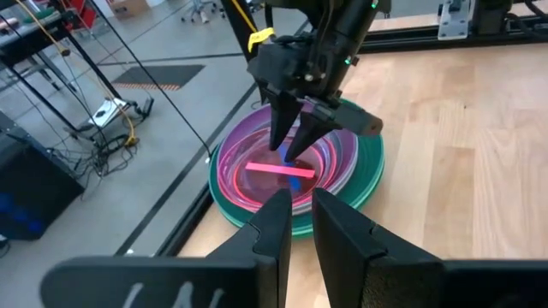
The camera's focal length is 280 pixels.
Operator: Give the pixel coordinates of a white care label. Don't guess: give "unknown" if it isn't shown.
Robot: unknown
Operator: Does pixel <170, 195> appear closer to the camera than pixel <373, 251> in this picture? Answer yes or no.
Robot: no
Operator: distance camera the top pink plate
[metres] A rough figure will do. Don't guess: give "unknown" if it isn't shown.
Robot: 0.37
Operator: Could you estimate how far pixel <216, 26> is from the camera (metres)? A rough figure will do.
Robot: 4.06
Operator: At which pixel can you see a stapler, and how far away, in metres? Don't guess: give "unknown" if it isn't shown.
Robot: unknown
